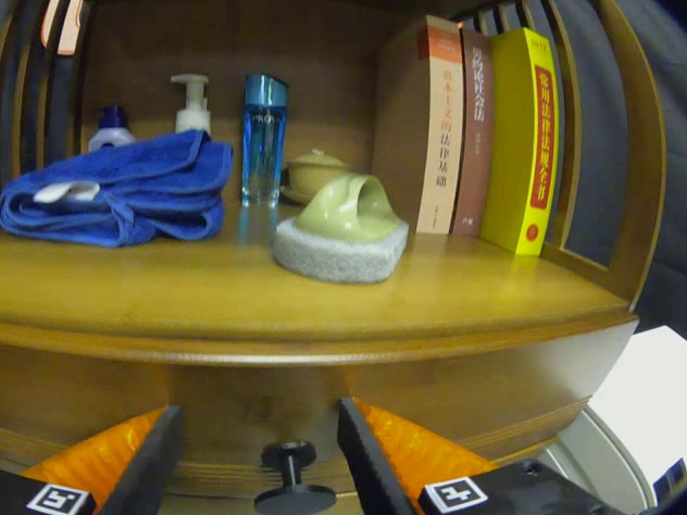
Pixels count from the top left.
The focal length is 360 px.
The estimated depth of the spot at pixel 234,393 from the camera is 12.7 centimetres.
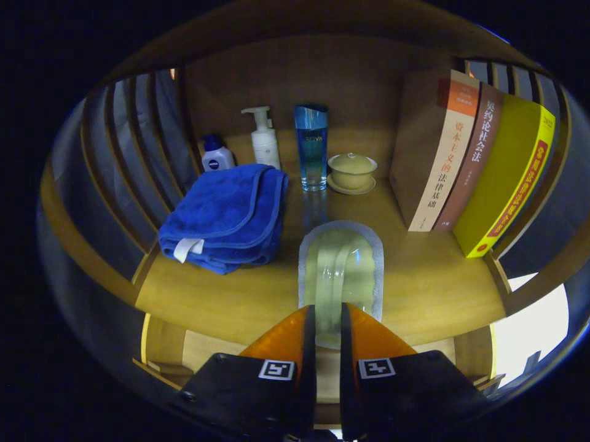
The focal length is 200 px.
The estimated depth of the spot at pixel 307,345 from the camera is 8.4 centimetres.
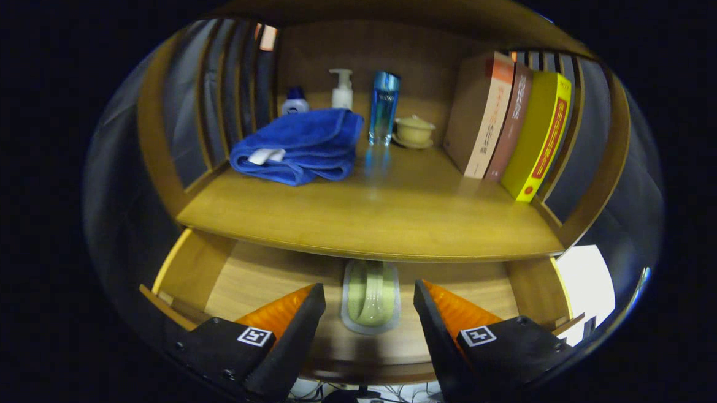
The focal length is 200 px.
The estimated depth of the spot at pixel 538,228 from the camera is 20.5 centimetres.
